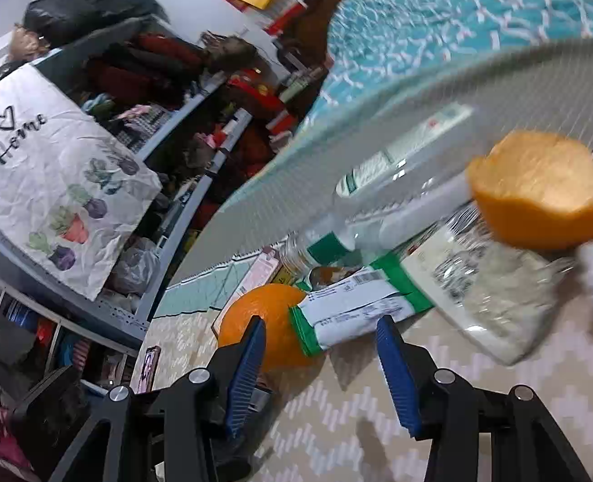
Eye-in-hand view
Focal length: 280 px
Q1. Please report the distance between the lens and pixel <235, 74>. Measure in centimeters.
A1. Roughly 179.4 centimeters.

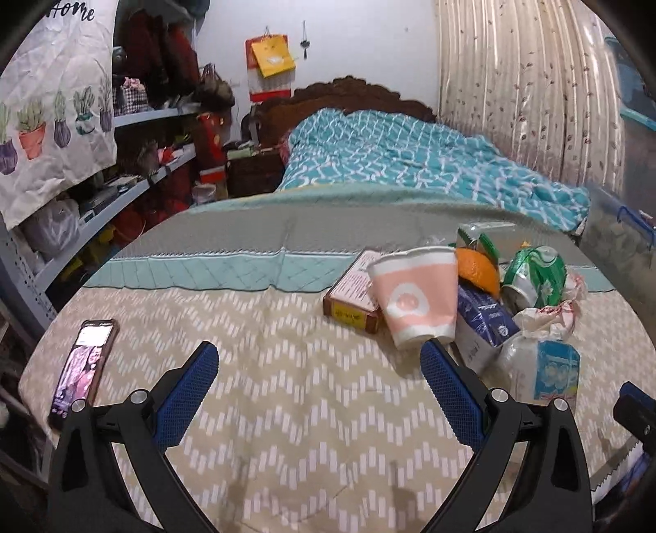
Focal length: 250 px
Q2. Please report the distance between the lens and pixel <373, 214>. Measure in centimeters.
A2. Roughly 50.3 centimeters.

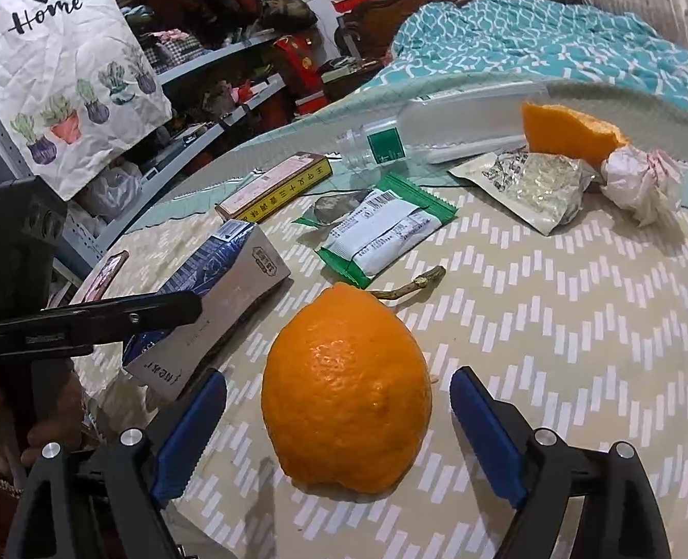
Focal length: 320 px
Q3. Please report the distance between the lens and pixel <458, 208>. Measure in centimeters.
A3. Roughly 20.9 centimeters.

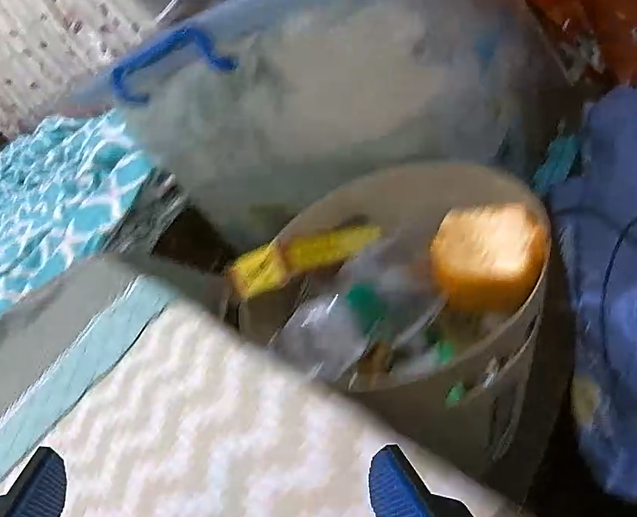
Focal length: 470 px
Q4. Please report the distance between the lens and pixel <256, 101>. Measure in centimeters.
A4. Roughly 41.1 centimeters.

